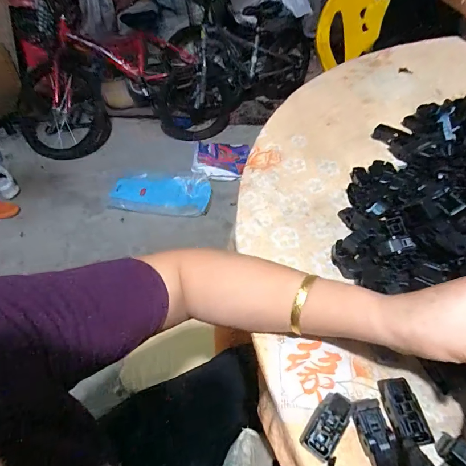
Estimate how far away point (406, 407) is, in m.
0.28
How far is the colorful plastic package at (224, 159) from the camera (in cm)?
168.4
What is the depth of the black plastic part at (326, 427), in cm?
28.5
